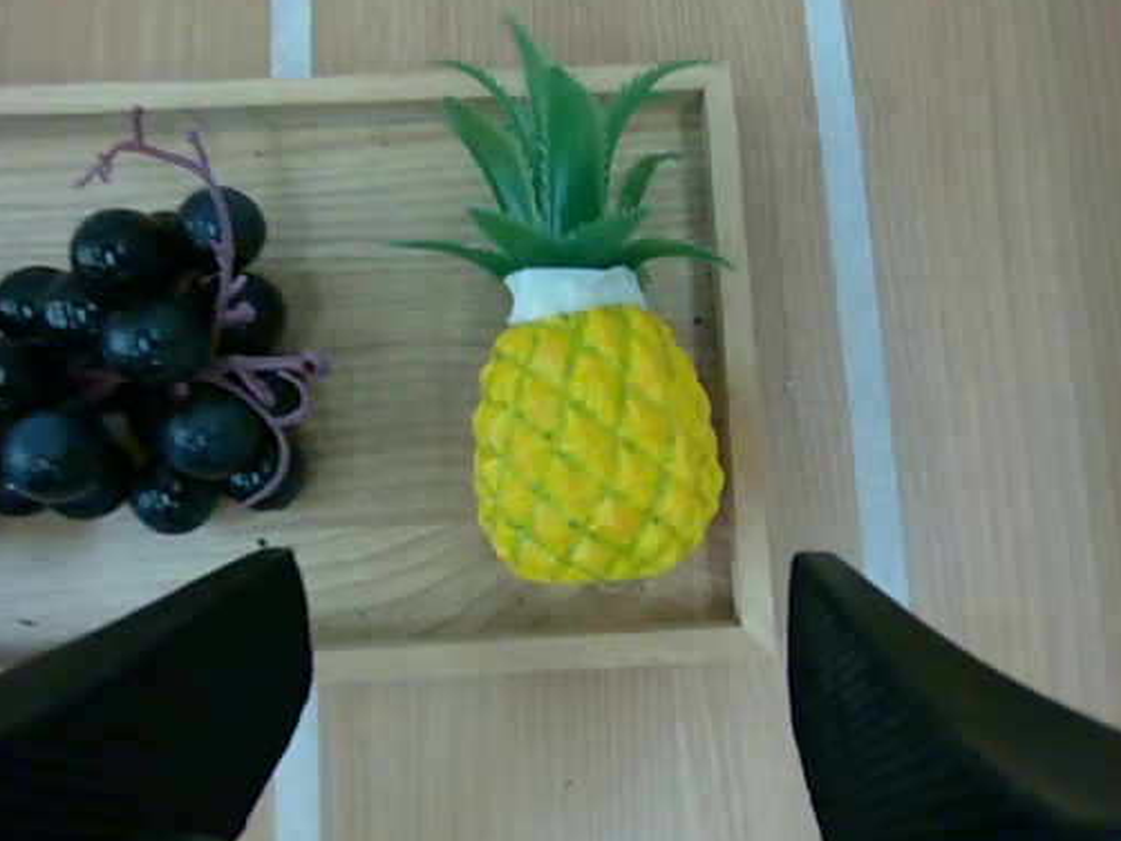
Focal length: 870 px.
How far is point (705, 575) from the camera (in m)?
0.236
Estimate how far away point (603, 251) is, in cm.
20.0
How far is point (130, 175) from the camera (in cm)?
24.7
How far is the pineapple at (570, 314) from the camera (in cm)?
19.8
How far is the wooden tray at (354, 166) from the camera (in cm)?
22.9
